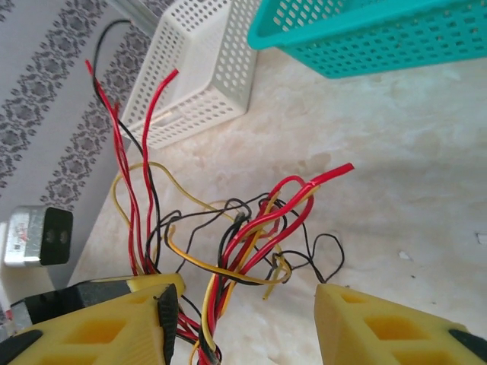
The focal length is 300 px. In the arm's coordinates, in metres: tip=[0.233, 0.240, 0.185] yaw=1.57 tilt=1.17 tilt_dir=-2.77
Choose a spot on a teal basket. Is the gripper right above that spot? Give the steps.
Teal basket: pixel (418, 30)
Spot straight below the gripper: (410, 341)
Error right in the image ≈ 0.085 m
Error up in the image ≈ 0.199 m
Image right, in the arm's axes = (cos(yaw), sin(yaw)) = (cos(1.57), sin(1.57)) = (0.001, 1.000)
Image up, in the arm's axes = (-sin(yaw), cos(yaw)) = (-1.000, 0.001)
Move = error right · image right + error up · image up = 0.085 · (0.001, 1.000) + 0.199 · (-1.000, 0.001) = (-0.199, 0.085) m
New position = tip + move = (0.233, 0.240) + (-0.199, 0.085) = (0.034, 0.325) m
Distance to move = √((-0.199)² + 0.085²) = 0.216 m
Lined up (within 0.02 m)? 0.216 ≥ 0.02, so no
